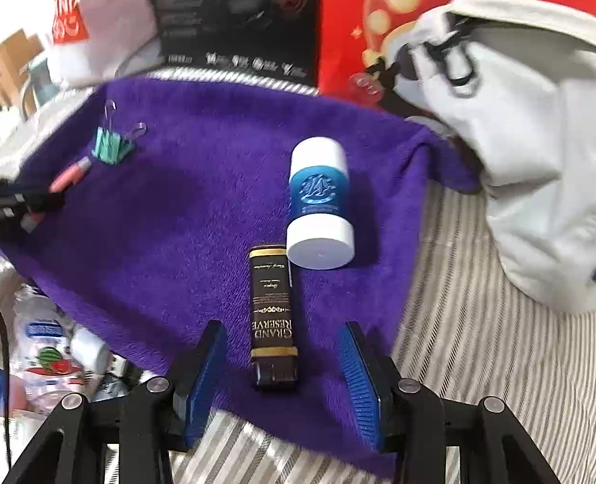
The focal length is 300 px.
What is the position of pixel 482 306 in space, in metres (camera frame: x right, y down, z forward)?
(0.121, 0.041, 0.164)

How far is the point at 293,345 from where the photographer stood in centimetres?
13.9

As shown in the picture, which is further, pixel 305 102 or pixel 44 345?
pixel 305 102

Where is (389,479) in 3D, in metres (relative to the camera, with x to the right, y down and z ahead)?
(0.049, 0.121, 0.111)

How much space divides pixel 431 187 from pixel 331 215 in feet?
0.371

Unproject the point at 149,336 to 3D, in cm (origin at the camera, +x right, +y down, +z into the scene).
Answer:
(-8.4, 5.3, 14.7)

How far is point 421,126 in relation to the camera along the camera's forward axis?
18.7 centimetres

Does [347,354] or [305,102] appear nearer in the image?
[347,354]

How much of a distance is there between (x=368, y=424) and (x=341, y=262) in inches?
3.83

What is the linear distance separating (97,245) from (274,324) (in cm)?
14.2

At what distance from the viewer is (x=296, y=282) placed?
16.6 cm

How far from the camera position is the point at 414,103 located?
0.741ft

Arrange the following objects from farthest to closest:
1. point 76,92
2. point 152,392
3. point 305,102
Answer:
point 76,92 > point 305,102 > point 152,392

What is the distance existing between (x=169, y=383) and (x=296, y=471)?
0.312 feet

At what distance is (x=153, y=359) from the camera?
0.111 meters

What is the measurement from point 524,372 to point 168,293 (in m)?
0.234

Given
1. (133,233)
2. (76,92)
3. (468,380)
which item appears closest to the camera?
(468,380)

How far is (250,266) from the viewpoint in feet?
0.536

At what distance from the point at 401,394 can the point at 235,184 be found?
0.172 m

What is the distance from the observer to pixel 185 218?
189 mm

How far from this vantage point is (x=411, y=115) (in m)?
0.239

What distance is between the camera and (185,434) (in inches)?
2.35

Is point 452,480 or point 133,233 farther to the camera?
point 133,233
